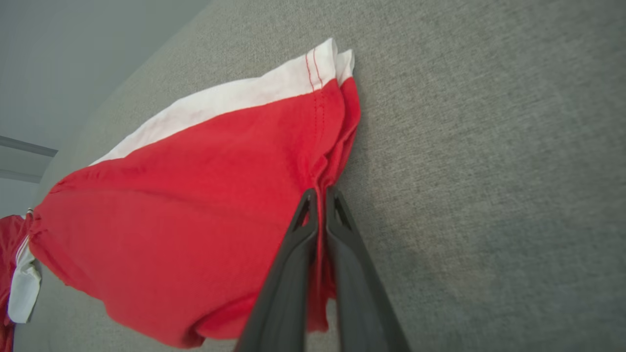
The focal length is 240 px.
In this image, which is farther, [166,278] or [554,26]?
[166,278]

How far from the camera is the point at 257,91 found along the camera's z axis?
15.3 cm

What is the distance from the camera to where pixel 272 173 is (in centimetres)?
13.1

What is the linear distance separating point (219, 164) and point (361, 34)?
113 millimetres

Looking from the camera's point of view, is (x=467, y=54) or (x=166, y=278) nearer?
(x=467, y=54)

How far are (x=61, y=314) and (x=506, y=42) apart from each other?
1.511 feet

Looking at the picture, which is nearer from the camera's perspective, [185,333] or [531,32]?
[531,32]

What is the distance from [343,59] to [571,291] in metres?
0.139

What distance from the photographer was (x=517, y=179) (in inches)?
3.60

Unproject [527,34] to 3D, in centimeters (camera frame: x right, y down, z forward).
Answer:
(9.2, -6.0, 9.9)

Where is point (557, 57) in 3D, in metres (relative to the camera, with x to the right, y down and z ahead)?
(0.099, -0.047, 0.093)

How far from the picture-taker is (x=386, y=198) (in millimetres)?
111

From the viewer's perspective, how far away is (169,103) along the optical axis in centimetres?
21.7

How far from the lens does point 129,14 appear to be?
1.600 ft

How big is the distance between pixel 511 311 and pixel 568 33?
0.113m

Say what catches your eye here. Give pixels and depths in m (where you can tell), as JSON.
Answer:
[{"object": "worktop", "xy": [489, 147], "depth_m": 0.098}, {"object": "shirt", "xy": [19, 278]}]

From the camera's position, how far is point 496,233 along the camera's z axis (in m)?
0.092

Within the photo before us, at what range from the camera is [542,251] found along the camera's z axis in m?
0.085
